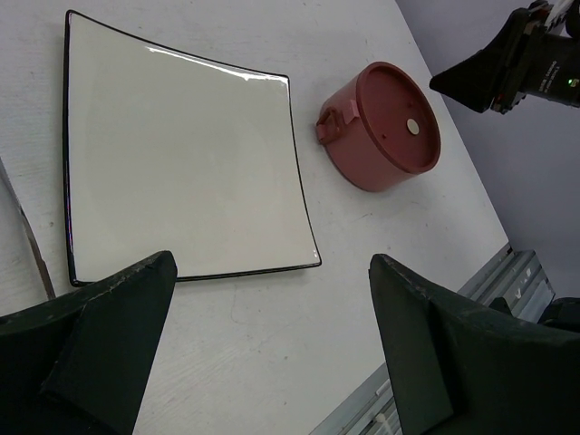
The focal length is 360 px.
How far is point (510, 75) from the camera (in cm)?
36.0
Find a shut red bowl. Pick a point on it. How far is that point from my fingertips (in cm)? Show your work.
Where the fingertips would meet: pixel (270, 261), depth ~ 14.9 cm
Shut red bowl: pixel (358, 177), depth ~ 43.1 cm
Forward = object depth - fingertip depth = 43.1 - 14.9 = 28.2 cm
Right of the fingertips ~ 9.6 cm
Down from the fingertips ~ -7.0 cm
Straight-line distance = sqrt(forward**2 + right**2 + down**2) = sqrt(28.2**2 + 9.6**2 + (-7.0)**2) = 30.6 cm
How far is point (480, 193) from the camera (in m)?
0.641
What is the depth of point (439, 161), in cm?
58.7
